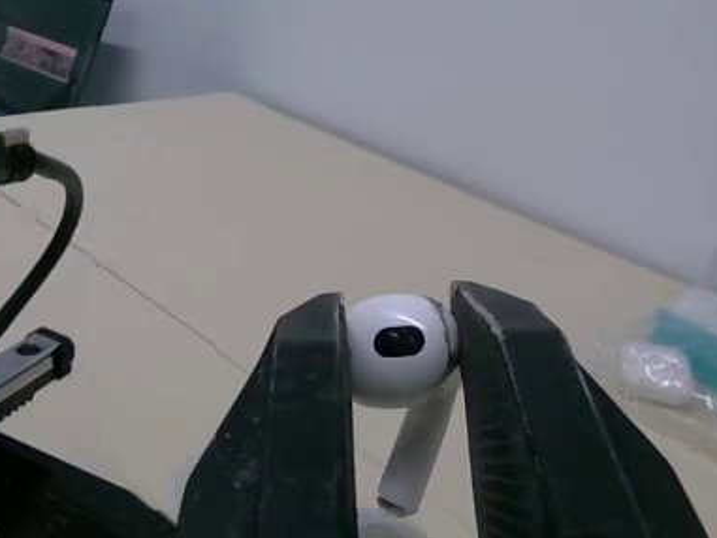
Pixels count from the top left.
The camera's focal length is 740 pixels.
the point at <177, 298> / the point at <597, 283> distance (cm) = 31
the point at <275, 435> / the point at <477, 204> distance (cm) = 63
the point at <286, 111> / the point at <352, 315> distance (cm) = 79
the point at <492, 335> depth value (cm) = 8
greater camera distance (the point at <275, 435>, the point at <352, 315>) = point at <352, 315>
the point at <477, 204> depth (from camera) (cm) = 69
